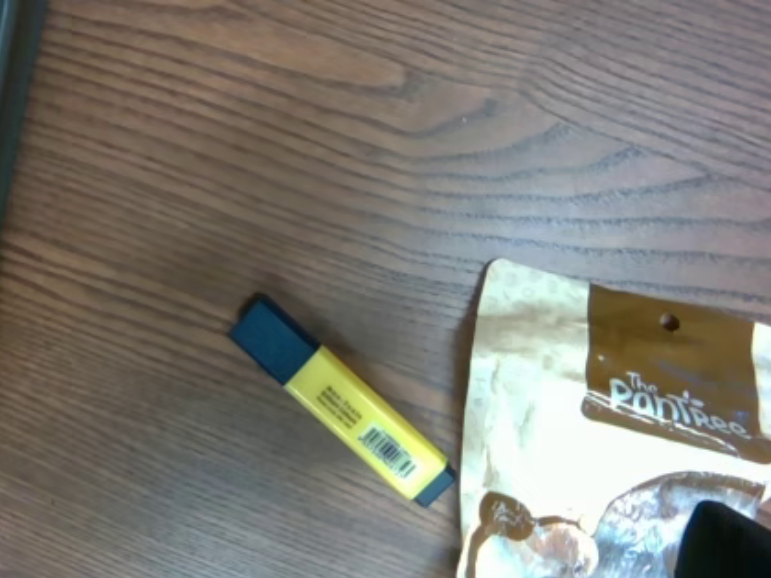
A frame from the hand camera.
1. How much does the yellow highlighter measure along its longest side (centimetres)? Round it.
about 11 cm
2. In the actual world, the crinkled tan pouch at <656, 404> is how far from the yellow highlighter at <272, 338> (centimetres)? Round it.
about 15 cm
3. What is the depth value of the crinkled tan pouch (centimetres)? Round it.
about 22 cm
4. What distance separates the yellow highlighter from the camera (centimetres)? Round it.
about 25 cm
